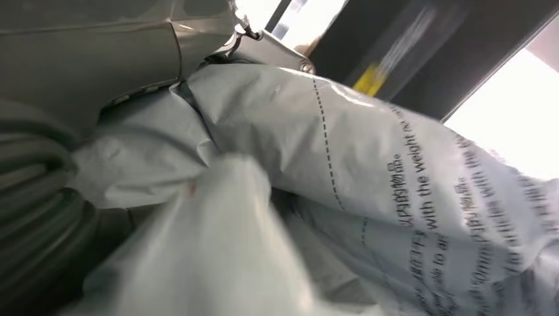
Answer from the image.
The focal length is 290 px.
Relative to the camera, the spot at (376, 77) sits at a depth of 26 centimeters.
